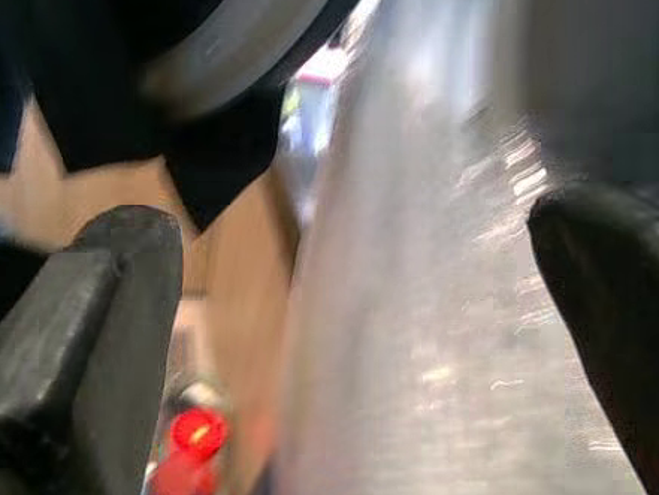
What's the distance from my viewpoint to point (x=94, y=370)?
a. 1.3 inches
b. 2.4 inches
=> b
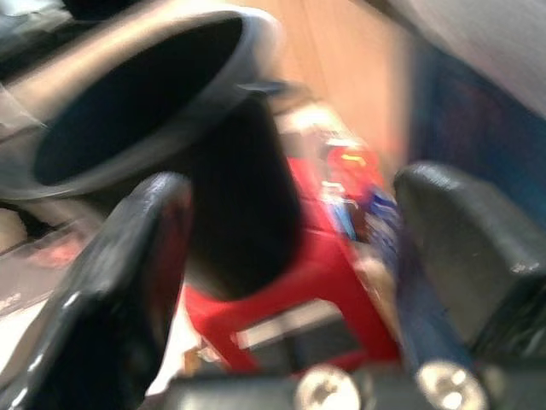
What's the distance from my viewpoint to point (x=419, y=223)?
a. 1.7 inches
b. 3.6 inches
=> b
